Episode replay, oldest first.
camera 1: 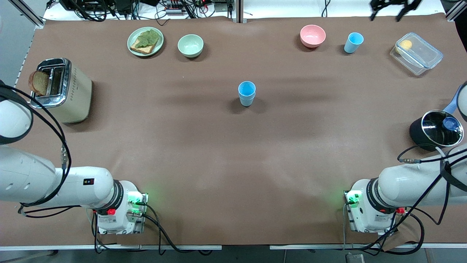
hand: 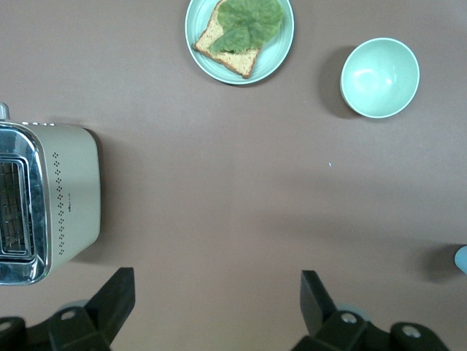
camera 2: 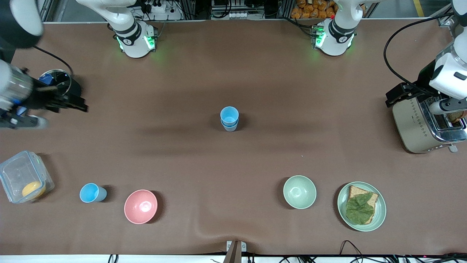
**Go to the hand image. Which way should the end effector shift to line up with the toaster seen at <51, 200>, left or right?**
left

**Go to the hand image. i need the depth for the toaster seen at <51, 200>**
about 42.6 centimeters

